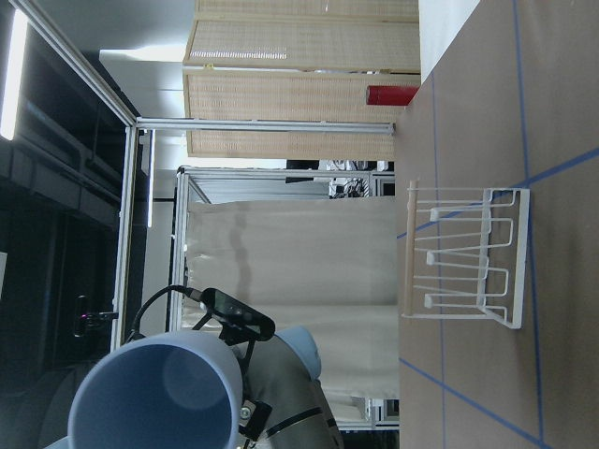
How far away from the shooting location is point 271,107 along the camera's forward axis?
78.34 inches

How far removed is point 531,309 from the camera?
681 mm

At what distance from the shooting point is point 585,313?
55.9cm

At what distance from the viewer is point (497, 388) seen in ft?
2.573

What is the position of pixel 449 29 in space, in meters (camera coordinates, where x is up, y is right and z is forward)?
(0.576, 0.445, 1.281)

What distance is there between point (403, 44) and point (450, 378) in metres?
1.585

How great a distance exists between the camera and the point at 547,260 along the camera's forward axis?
0.641 m

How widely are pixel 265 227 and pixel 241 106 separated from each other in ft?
1.894

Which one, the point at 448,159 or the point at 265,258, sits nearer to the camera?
the point at 448,159

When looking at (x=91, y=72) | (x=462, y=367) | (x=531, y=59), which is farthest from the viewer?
(x=91, y=72)

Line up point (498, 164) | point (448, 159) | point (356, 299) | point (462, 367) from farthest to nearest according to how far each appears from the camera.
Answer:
1. point (356, 299)
2. point (448, 159)
3. point (462, 367)
4. point (498, 164)

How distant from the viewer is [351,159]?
2.070m

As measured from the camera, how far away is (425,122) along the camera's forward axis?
47.23 inches

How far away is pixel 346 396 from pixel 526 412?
1.494 m

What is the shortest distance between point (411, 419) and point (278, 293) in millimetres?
894

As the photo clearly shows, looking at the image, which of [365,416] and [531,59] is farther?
[365,416]

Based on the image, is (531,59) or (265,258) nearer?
(531,59)

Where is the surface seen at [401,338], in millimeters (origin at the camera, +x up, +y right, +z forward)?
(-373, 331, 1397)

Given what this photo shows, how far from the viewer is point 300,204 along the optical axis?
2.093 meters

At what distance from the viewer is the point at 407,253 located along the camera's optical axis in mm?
763

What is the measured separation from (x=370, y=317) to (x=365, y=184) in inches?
26.35

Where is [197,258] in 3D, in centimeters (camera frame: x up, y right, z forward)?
(-17.0, -49.0, 206.0)

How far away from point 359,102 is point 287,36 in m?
0.470
